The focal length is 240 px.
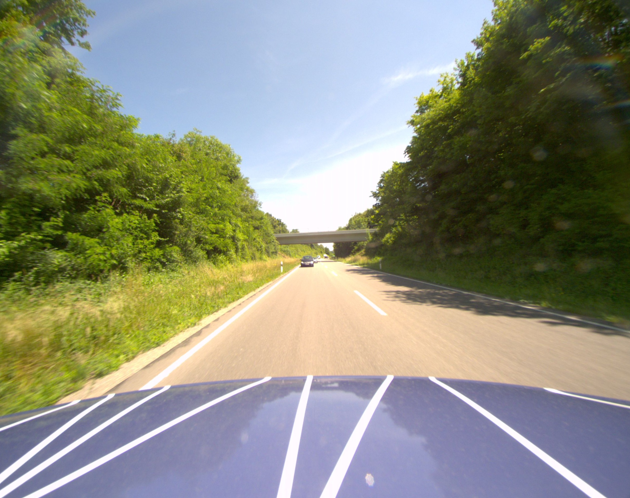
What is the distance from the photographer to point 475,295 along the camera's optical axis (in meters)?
9.18

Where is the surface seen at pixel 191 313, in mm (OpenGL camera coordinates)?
(-3864, -2010, -7236)

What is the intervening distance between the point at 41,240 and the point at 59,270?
0.95 meters

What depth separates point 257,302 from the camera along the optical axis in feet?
28.1

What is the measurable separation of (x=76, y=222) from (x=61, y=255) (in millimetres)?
1265

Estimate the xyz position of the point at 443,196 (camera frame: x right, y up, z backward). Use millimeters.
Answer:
(9425, 3812, -17840)

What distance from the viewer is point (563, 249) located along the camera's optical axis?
10459 millimetres

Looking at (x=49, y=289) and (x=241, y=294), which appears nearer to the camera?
(x=49, y=289)

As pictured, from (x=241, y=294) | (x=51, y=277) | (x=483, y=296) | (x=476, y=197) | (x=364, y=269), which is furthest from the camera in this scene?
(x=364, y=269)

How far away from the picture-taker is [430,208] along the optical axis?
20.1 m

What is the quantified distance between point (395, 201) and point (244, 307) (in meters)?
29.7

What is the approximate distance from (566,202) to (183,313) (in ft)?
48.8

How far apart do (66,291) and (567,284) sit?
16.6 m

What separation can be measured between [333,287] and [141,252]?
8.92 meters

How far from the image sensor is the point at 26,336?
3111 millimetres

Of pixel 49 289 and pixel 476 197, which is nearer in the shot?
pixel 49 289

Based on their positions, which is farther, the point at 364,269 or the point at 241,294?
the point at 364,269

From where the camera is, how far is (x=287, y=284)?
44.8 ft

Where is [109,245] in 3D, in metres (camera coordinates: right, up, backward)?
(-7.14, 0.12, -8.07)

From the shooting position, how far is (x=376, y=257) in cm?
3892

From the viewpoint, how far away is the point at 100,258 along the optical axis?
25.2ft

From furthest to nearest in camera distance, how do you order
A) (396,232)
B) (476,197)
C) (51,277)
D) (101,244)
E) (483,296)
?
(396,232), (476,197), (483,296), (101,244), (51,277)

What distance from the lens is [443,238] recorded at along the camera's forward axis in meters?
20.7
